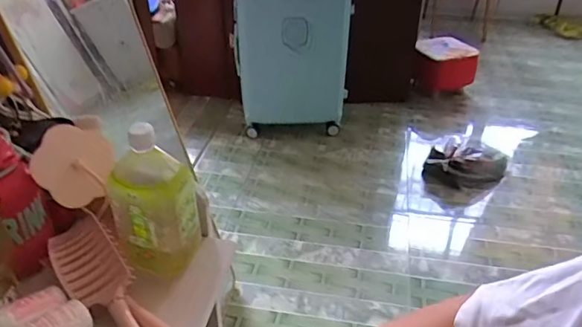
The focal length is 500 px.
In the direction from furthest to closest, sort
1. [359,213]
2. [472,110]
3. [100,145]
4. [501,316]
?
[472,110] > [359,213] > [100,145] > [501,316]

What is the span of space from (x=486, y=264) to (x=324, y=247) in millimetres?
512

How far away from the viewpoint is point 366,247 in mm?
1606

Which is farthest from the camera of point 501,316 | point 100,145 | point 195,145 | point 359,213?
point 195,145

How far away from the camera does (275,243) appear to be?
164.0 cm

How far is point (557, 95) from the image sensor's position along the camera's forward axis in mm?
2582

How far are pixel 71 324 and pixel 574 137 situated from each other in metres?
2.296

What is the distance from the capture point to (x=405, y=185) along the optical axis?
197.5cm

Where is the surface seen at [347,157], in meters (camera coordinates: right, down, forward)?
(0.230, -0.023, 2.044)

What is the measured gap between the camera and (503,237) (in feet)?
5.473

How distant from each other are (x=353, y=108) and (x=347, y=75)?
13.72 inches

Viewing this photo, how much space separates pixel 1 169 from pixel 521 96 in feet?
7.924

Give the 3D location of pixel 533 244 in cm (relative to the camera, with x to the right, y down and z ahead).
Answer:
(79.7, 26.8, 164.6)

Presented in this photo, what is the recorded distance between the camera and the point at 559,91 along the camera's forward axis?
2.611 meters

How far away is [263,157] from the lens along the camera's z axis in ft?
6.876

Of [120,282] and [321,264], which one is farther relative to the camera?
[321,264]

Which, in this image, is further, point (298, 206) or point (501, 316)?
point (298, 206)

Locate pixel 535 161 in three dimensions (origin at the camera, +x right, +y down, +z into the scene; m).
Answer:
(0.993, -0.008, 2.032)

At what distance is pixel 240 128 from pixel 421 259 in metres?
1.049

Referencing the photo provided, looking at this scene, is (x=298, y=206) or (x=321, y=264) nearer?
(x=321, y=264)

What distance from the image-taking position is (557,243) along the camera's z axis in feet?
5.465

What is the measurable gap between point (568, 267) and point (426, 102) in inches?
89.59

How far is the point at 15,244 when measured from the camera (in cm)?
61.8
